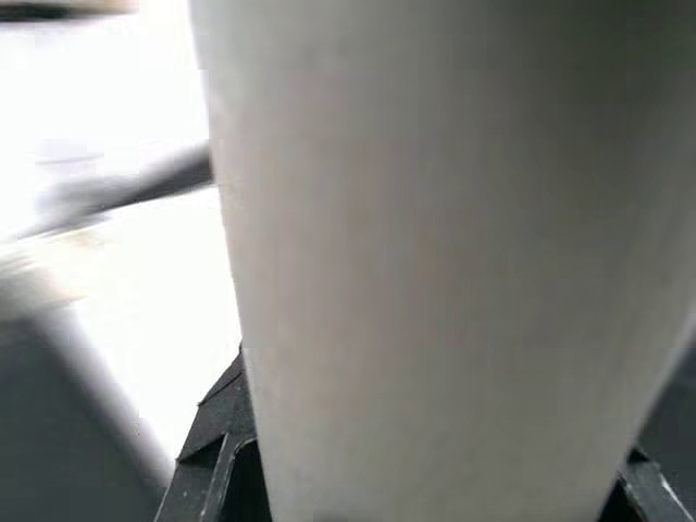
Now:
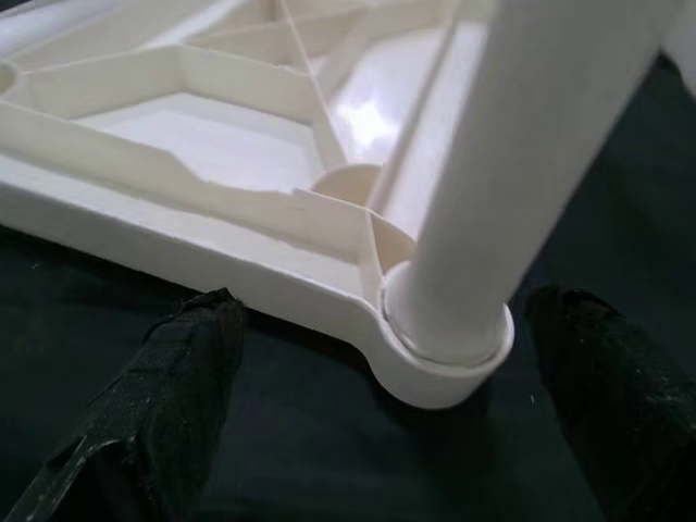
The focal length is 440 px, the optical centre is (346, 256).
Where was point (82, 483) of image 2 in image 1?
on the gripper
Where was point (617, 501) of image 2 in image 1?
on the gripper
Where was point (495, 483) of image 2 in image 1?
out of view
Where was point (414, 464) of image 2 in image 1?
out of view
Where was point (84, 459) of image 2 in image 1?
on the gripper
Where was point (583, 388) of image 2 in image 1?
on the gripper
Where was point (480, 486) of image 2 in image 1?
out of view
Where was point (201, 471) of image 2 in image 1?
on the gripper
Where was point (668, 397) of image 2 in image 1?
on the gripper
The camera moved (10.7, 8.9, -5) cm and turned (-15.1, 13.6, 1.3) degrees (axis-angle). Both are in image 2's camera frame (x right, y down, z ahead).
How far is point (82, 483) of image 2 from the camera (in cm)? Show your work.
Match in image 1: it moves with the camera, so can't triangulate
Depth ~ 5.5 cm
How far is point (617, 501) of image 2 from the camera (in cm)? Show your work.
Match in image 1: it moves with the camera, so can't triangulate
Depth ~ 7.0 cm
